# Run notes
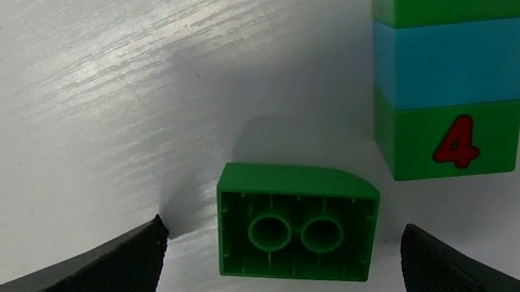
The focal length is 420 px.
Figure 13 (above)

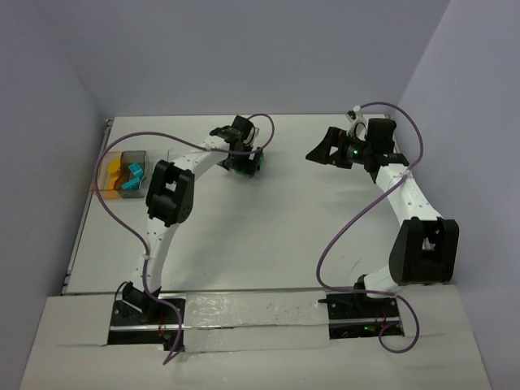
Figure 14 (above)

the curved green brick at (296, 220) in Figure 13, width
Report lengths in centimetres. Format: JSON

{"estimate_cm": 4.7}

